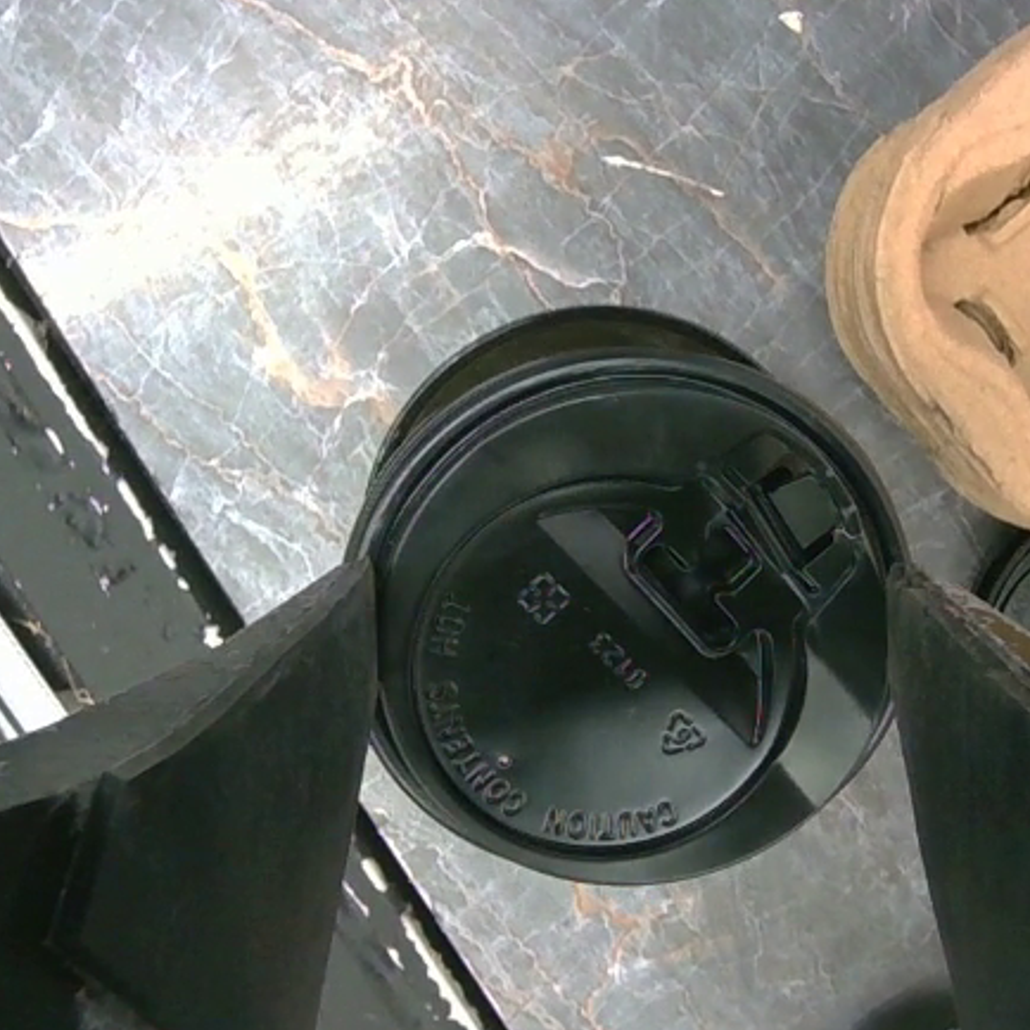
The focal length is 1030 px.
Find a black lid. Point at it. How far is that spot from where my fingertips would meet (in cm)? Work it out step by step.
Where the fingertips would meet: at (634, 587), depth ≈ 15.0 cm
Black lid: at (625, 532), depth ≈ 15.0 cm
Ahead = object depth - fingertip depth = 15.0 - 15.0 = 0.0 cm
Right of the fingertips ≈ -0.1 cm
Down from the fingertips ≈ -0.8 cm
Distance = sqrt(ahead^2 + right^2 + down^2) = sqrt(0.0^2 + (-0.1)^2 + (-0.8)^2) = 0.8 cm
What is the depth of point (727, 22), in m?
0.272
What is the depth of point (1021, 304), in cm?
25.3
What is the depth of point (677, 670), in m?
0.154
